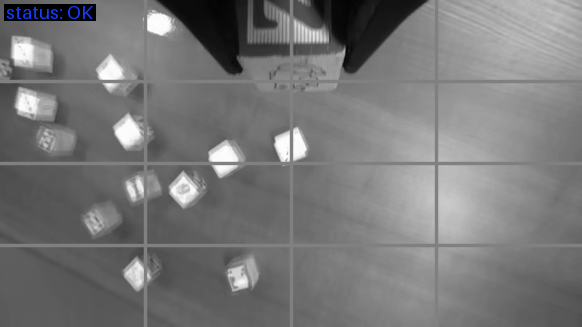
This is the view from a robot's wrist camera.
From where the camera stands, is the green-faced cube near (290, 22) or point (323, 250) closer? the green-faced cube near (290, 22)
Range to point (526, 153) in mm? approx. 334 mm
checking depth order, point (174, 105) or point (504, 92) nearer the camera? point (504, 92)
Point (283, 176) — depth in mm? approx. 377 mm
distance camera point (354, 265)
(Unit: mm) approx. 370 mm
